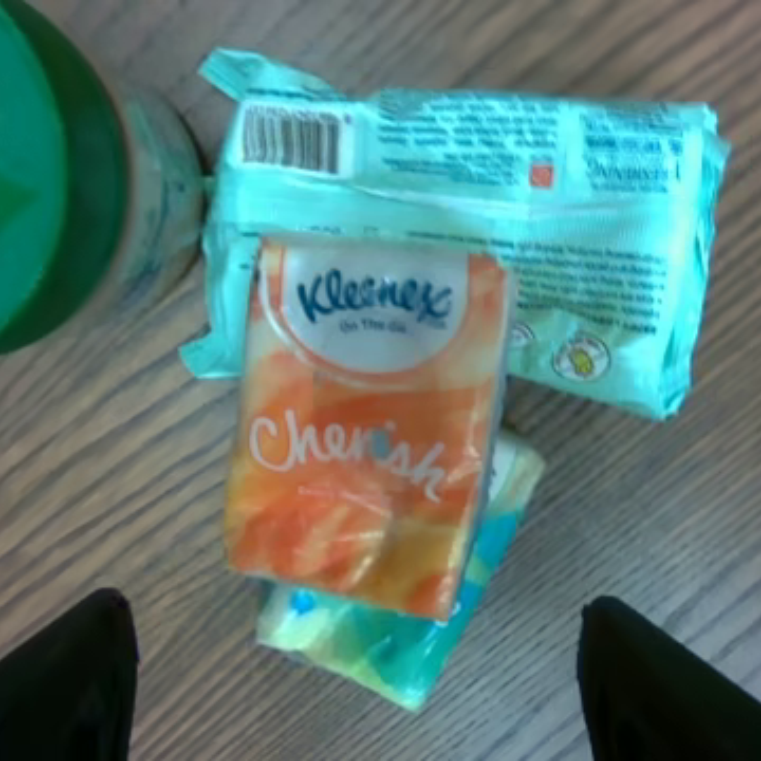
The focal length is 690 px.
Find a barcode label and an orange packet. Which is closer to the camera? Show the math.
Barcode label: at (292, 138), depth ~ 15.7 cm
Orange packet: at (377, 316), depth ~ 13.5 cm
Depths: 13.5 < 15.7
Closer: orange packet
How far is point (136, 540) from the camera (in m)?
0.199
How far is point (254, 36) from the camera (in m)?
0.175
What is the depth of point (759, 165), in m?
0.182
